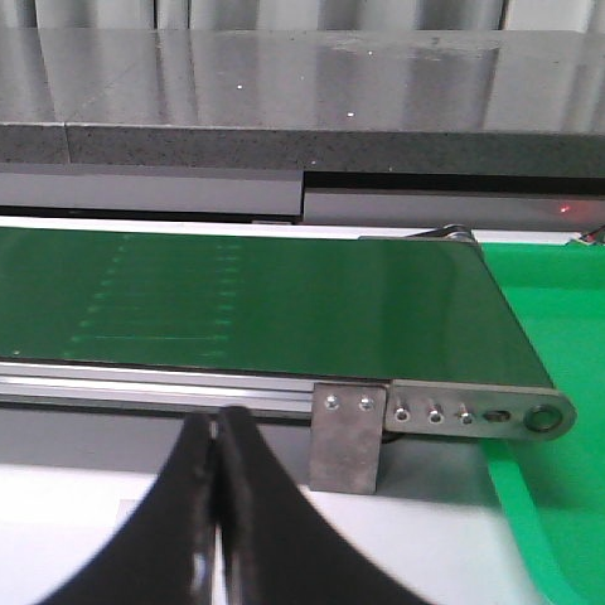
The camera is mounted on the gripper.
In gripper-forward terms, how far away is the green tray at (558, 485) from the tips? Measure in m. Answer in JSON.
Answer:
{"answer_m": 0.158}
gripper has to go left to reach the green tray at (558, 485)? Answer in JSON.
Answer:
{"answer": false}
